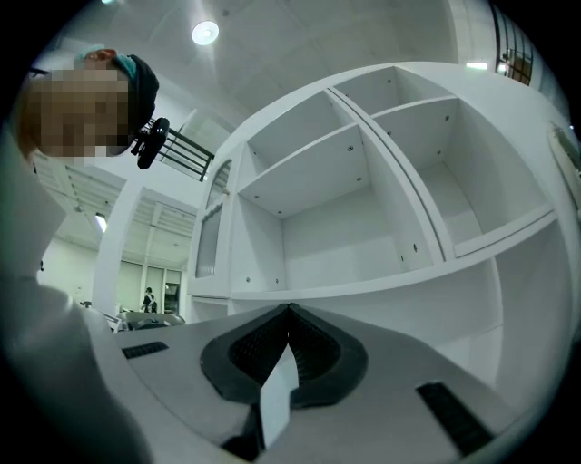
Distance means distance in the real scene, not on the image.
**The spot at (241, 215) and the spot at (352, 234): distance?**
352 millimeters

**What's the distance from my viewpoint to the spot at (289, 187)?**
416 millimeters from the camera.

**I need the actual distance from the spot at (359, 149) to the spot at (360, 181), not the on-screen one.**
Approximately 127 millimeters.

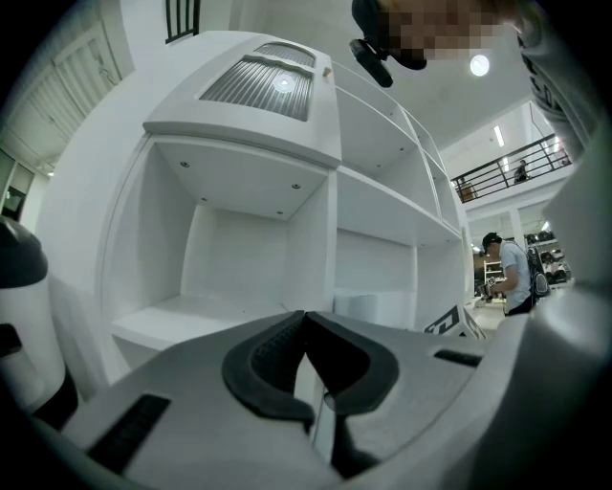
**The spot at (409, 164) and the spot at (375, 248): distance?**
364 millimeters

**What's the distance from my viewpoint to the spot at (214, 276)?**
326 millimeters from the camera.

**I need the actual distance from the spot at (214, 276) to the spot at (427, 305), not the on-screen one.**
Approximately 899 millimeters.

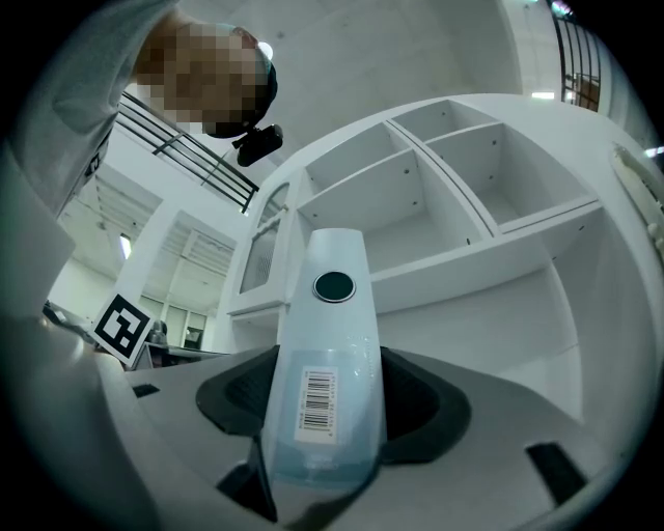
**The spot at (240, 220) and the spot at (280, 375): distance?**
2163 millimeters

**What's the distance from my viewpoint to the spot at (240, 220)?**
1781 millimeters from the camera.

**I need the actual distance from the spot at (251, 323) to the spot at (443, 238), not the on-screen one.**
Approximately 662 millimeters.

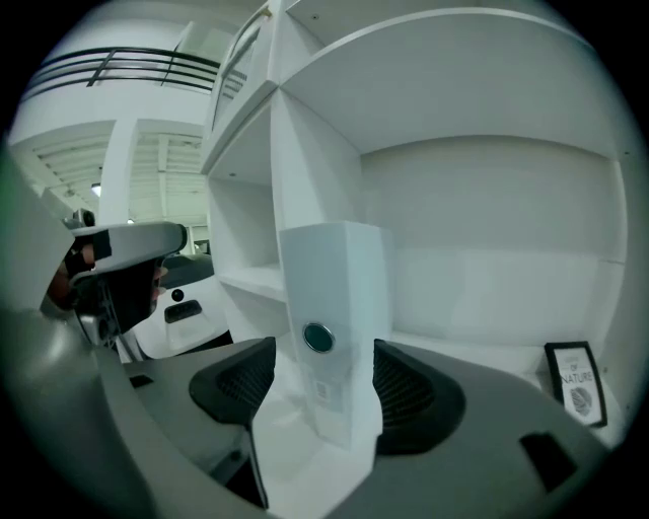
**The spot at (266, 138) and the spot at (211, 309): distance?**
747 millimeters

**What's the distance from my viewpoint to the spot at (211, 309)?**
619 millimeters from the camera.

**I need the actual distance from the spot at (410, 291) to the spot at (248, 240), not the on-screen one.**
Approximately 419 millimeters.

